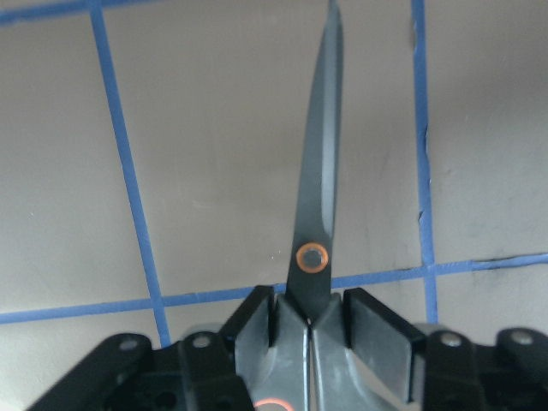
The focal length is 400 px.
Q: Judging by depth only, is point (390, 382) nearer to the viewer than point (410, 231)? Reply YES or NO.
A: YES
Q: Point (125, 80) or point (350, 368): which one is nearer the camera? Answer in a sentence.
A: Between point (125, 80) and point (350, 368), the one closer to the camera is point (350, 368).
Q: Has point (431, 123) got more than 20 inches of space between it and the camera? Reply YES or NO.
A: NO
